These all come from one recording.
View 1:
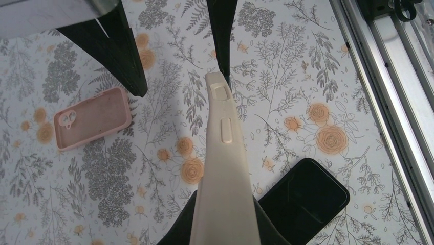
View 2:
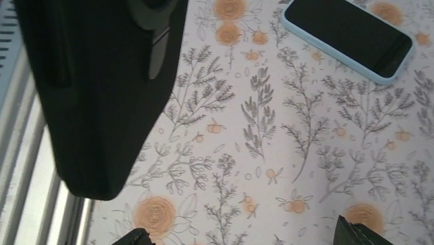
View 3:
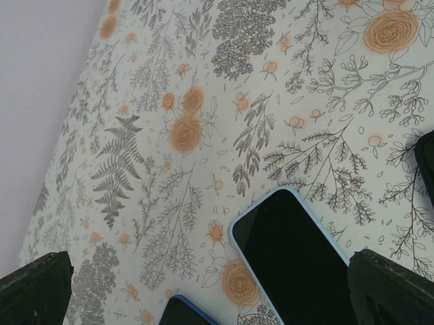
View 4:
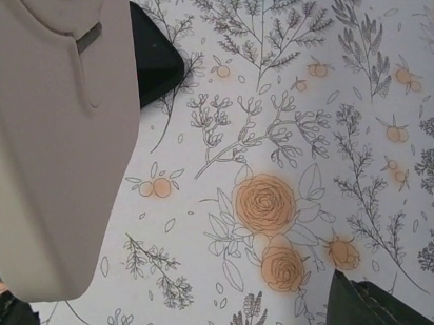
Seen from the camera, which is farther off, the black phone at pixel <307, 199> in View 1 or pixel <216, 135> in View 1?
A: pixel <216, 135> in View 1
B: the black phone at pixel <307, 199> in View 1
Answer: B
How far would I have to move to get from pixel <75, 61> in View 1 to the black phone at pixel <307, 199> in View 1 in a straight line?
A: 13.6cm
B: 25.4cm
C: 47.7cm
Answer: C
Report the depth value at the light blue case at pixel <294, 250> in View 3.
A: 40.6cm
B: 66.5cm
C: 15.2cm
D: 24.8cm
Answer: D
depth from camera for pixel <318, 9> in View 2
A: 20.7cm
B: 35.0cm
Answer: B
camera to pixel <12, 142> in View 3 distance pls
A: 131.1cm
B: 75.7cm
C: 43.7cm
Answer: C
